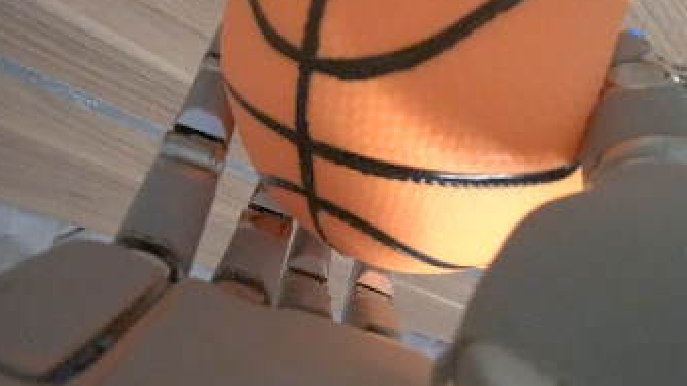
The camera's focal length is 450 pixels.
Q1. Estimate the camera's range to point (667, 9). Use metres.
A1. 0.240 metres

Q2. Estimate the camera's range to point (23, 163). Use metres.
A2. 0.441 metres

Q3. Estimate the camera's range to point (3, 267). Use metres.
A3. 0.503 metres

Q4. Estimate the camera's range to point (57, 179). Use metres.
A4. 0.460 metres

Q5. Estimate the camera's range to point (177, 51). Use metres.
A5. 0.301 metres

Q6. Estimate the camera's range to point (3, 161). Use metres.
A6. 0.442 metres

